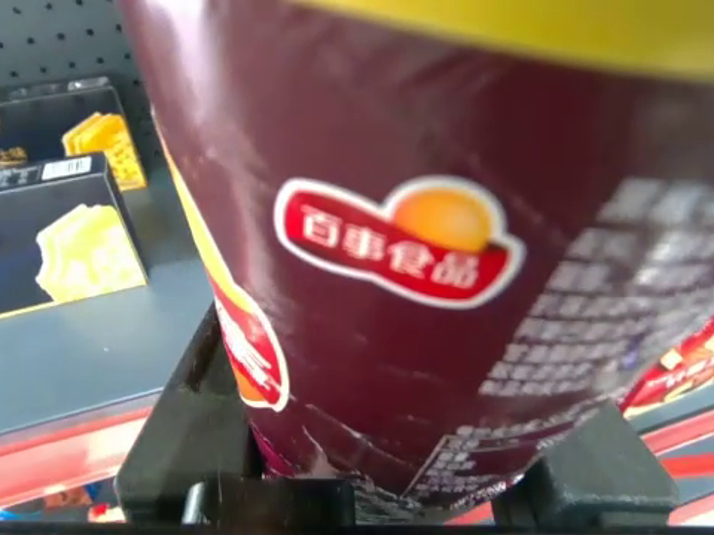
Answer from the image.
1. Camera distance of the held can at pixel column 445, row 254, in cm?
Roughly 3.8 centimetres
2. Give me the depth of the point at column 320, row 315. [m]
Roughly 0.046 metres
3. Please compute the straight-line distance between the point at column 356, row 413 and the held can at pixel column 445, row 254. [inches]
Roughly 1.0 inches
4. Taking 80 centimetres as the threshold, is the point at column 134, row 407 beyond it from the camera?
No
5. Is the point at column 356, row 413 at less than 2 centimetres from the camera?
No
